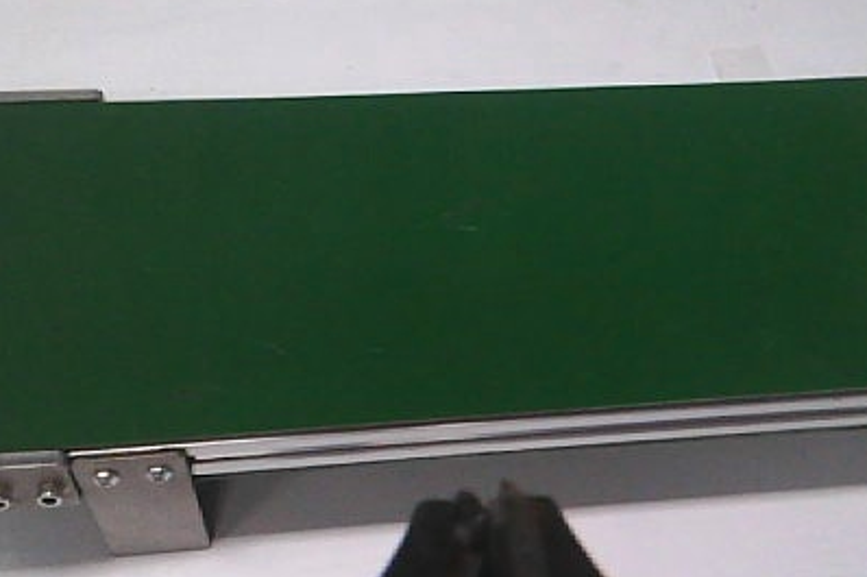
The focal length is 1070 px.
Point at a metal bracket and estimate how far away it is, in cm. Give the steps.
Position in the image: (140, 493)
Opposite edges: (89, 505), (197, 496)
Apparent size = sqrt((197 - 89)^2 + (505 - 496)^2) = 108 px
Physical size: about 3.3 cm
Depth = focal length * physical size / apparent size = 1070 * 3.3 / 108 = 32.7 cm
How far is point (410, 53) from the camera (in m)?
0.532
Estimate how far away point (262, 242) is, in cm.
37.0
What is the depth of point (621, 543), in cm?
39.2
